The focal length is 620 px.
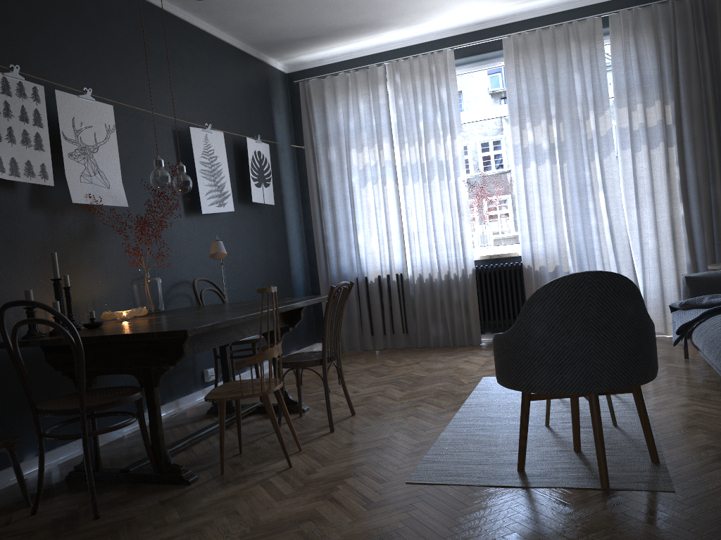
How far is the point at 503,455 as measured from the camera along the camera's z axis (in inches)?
109

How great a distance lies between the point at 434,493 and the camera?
2.42 metres

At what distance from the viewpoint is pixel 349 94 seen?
20.3 feet

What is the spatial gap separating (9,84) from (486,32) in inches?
164

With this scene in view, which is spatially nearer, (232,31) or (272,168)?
(232,31)

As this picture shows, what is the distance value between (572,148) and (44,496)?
473 cm

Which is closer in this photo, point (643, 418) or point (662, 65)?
point (643, 418)

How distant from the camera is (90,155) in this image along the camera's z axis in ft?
12.2

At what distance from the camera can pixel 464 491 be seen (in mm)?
2423

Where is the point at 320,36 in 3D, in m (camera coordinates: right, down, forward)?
(-0.37, -2.24, 5.72)

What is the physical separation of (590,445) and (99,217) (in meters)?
3.08

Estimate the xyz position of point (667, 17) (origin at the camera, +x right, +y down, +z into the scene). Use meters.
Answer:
(2.54, -2.17, 5.15)

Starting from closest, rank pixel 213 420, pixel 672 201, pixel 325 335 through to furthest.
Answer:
pixel 325 335 → pixel 213 420 → pixel 672 201

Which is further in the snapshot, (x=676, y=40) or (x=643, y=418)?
(x=676, y=40)

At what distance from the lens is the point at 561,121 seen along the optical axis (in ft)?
17.9

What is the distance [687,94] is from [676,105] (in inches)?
5.2

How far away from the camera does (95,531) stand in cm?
241

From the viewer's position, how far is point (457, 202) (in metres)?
5.82

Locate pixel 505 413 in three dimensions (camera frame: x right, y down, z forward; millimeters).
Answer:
(800, 737, 3436)

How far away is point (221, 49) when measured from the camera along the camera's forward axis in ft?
17.7

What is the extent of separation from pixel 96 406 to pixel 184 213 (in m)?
2.34

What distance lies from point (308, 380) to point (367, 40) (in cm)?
327

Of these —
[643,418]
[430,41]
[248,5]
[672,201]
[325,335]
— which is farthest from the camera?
[430,41]
